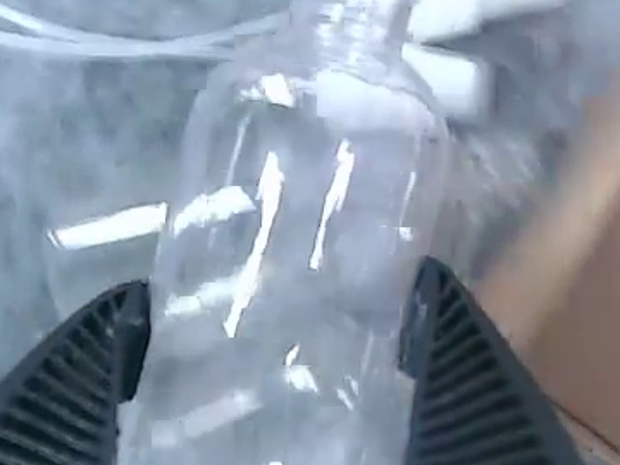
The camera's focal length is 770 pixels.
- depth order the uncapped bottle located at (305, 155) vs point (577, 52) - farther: point (577, 52)
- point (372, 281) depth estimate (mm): 149
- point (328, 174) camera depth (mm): 147
